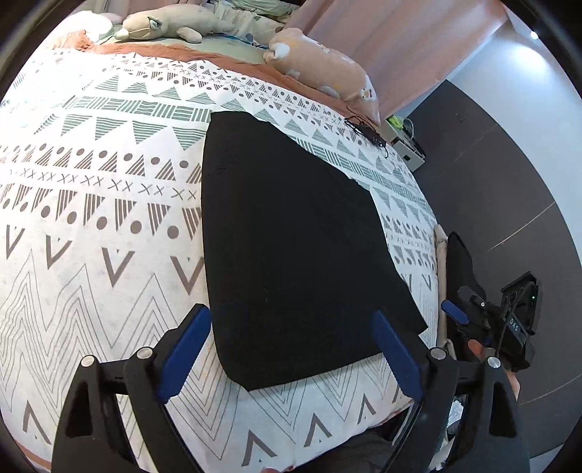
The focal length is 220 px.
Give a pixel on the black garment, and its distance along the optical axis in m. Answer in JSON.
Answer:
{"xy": [291, 247], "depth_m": 0.269}

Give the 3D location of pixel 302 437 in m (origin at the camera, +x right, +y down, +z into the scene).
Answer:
(0.013, 0.199, 0.170)

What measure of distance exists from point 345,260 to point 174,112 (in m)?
0.398

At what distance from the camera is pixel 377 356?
0.898 ft

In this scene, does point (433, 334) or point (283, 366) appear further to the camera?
point (433, 334)

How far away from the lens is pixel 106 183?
0.195 m

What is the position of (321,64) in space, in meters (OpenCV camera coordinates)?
(0.134, -0.784, 0.723)

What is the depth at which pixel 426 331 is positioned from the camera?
360mm

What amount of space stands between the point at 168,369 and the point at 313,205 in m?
0.300

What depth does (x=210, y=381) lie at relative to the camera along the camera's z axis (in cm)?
16.5

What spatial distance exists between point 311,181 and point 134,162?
0.273m

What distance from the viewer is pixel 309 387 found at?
207mm

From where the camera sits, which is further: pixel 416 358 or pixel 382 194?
pixel 382 194

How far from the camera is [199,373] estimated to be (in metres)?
0.163

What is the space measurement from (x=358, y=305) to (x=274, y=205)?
174 mm

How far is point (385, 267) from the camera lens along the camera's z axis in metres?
0.369

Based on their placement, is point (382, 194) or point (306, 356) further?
point (382, 194)

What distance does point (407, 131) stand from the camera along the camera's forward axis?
4.607 ft
